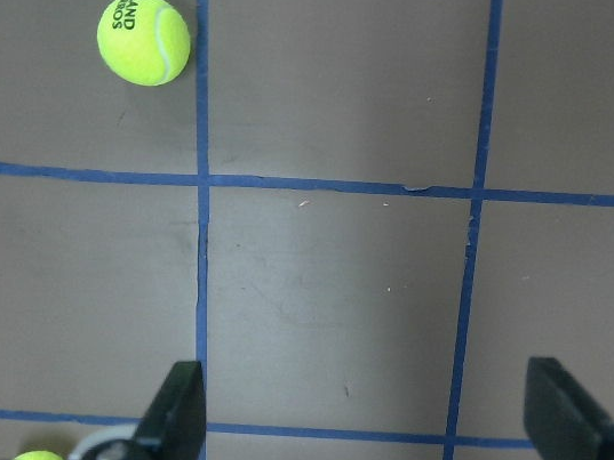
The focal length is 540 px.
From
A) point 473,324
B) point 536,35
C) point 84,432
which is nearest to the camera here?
point 536,35

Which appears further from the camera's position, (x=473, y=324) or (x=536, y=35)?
(x=473, y=324)

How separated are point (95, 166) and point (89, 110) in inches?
1.87

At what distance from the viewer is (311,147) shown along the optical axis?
0.462 m

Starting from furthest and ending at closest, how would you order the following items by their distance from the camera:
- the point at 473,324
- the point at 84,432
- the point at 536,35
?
the point at 84,432 → the point at 473,324 → the point at 536,35

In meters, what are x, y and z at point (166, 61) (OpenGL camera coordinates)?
(-0.105, 0.127, -0.407)

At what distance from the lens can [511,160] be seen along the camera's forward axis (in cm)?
45.6

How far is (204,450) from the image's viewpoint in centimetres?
51.9

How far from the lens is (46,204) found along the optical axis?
481 millimetres

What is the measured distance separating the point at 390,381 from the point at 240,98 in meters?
0.291

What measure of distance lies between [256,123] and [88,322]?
0.789 feet

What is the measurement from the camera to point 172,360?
0.503 meters

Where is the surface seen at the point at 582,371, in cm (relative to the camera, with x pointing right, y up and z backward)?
(25.8, -13.3, -48.8)

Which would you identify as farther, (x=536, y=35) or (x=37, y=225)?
(x=37, y=225)

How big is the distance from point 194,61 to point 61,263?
217 millimetres

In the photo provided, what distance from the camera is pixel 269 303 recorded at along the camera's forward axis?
1.605 feet

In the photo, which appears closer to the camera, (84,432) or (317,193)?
(317,193)

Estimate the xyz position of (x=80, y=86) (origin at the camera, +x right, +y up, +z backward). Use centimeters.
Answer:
(-19.1, 12.2, -46.1)

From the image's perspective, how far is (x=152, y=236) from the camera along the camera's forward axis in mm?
482

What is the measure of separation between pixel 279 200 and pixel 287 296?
8.8 cm

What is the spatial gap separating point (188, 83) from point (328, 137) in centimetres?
12.7

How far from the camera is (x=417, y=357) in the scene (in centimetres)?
49.3

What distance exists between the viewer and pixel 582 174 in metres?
0.456
